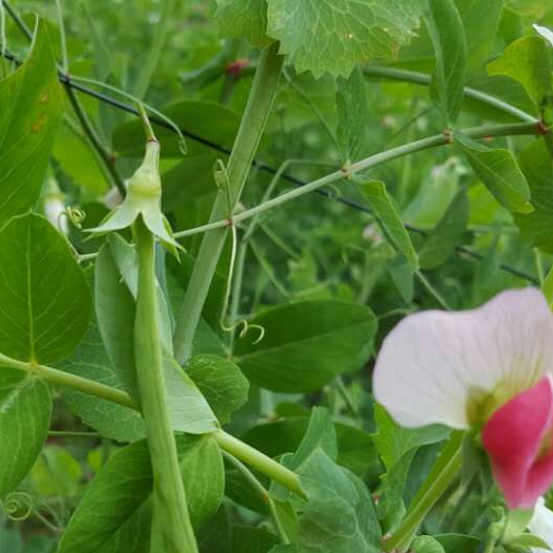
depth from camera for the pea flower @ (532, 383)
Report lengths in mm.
Approx. 146 mm.

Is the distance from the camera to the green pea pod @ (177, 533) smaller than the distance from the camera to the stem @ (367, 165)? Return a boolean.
True

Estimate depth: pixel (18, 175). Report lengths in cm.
Approx. 19.4 cm.

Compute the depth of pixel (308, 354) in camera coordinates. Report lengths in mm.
Approx. 261 mm.

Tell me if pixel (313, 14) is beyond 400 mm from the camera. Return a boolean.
False

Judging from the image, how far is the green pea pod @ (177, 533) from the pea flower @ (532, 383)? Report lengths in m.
Approx. 0.044 m.

